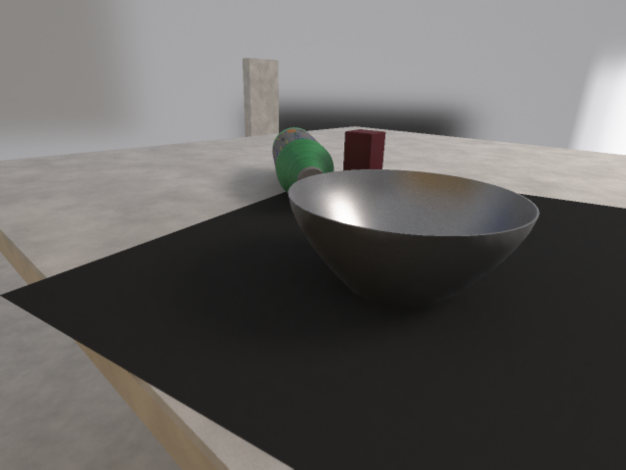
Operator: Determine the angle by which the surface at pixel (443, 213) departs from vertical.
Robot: 32°
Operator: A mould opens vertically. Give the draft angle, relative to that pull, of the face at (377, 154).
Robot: 0°
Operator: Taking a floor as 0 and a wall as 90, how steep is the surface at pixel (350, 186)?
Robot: 68°
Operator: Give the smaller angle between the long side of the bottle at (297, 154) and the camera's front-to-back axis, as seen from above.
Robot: 8°
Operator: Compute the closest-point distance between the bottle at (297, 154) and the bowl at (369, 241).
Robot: 7.8 centimeters
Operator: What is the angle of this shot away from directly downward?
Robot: 69°
